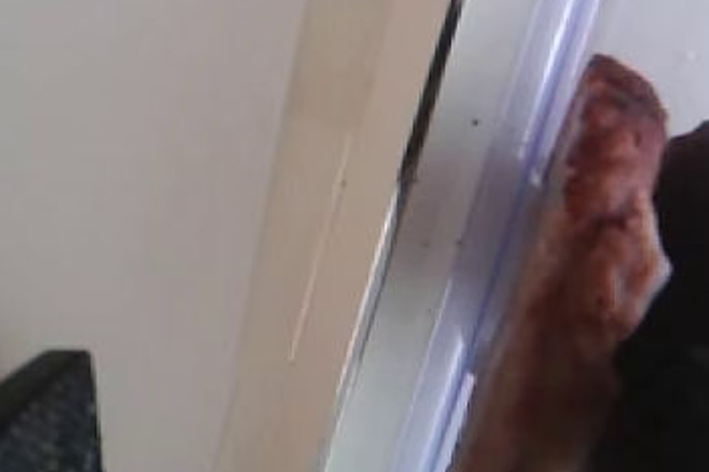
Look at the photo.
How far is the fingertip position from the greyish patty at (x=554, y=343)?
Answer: 23 mm
